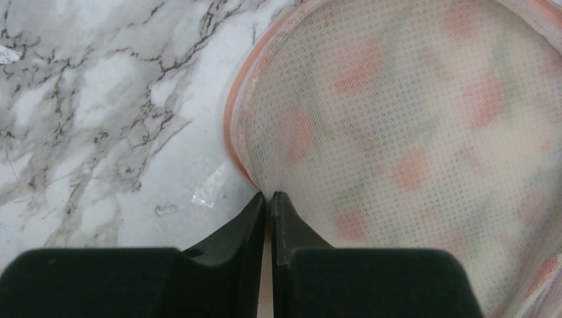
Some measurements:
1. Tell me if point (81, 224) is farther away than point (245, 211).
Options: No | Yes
Yes
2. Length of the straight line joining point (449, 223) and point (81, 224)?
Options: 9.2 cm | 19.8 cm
19.8 cm
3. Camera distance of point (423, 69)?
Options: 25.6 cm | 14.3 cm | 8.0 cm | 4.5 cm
14.3 cm
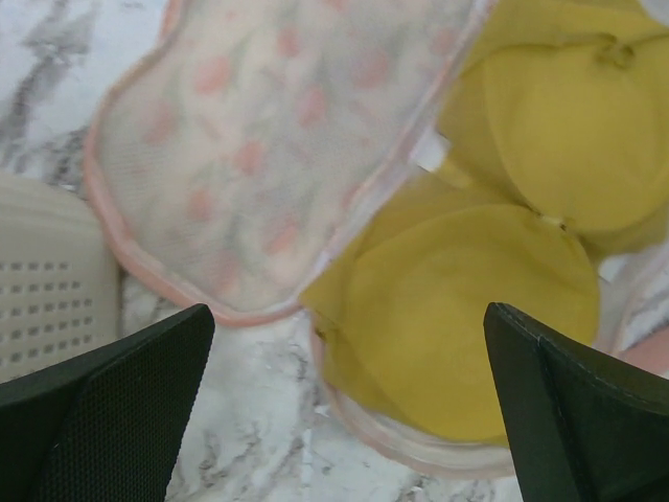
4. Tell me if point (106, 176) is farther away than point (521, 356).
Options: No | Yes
Yes
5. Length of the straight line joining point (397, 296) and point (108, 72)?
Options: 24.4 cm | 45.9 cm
24.4 cm
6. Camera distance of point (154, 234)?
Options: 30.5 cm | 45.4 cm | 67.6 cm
30.5 cm
